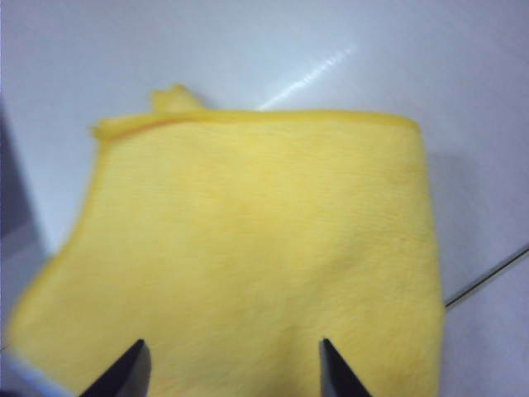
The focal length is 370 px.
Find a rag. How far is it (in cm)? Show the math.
Pixel: (256, 256)
Endpoints: (67, 241), (436, 241)
Apparent size = 436 − 67 = 369 px
True size ≈ 16.9 cm
Distance from the camera = focal length × true size / apparent size = 370 × 16.9 / 369 = 16.9 cm
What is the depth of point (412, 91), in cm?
17.8
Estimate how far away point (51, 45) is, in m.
0.24
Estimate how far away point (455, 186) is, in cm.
15.8
